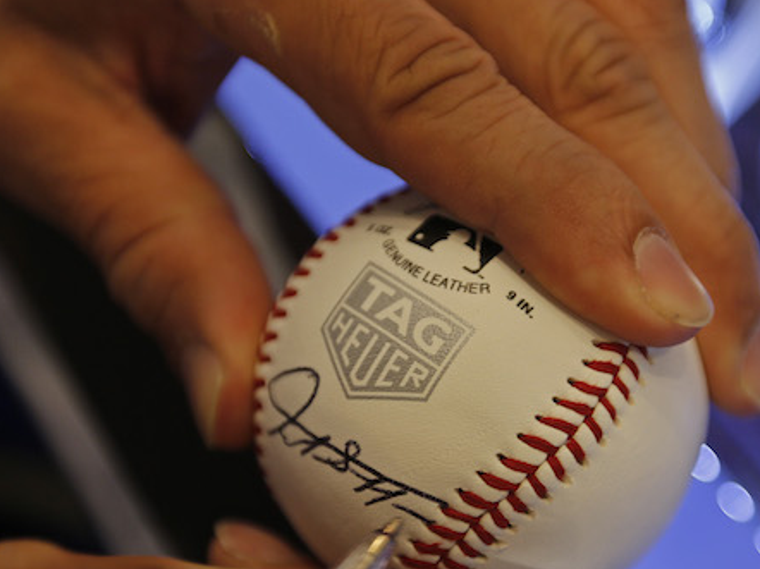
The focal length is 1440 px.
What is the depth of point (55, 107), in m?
0.284
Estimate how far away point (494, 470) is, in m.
0.224
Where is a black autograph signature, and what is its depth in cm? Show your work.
Location: (337, 456)
Endpoints: (269, 385), (430, 523)
Span in pixels = √((430 − 269)² + (523 − 385)²) = 212 px
Physical span ≈ 3.4 cm
Depth = focal length × physical span / span in pixels = 1440 × 3.4 / 212 = 23.1 cm
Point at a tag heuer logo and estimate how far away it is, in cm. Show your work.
Location: (391, 339)
Endpoints: (327, 318), (451, 360)
Span in pixels = √((451 − 327)² + (360 − 318)²) = 131 px
Physical span ≈ 2.1 cm
Depth = focal length × physical span / span in pixels = 1440 × 2.1 / 131 = 23.1 cm
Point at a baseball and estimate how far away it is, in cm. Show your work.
Location: (465, 422)
Endpoints: (279, 298), (650, 542)
Span in pixels = √((650 − 279)² + (542 − 298)²) = 444 px
Physical span ≈ 7.1 cm
Depth = focal length × physical span / span in pixels = 1440 × 7.1 / 444 = 23.0 cm
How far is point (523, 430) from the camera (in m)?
0.223
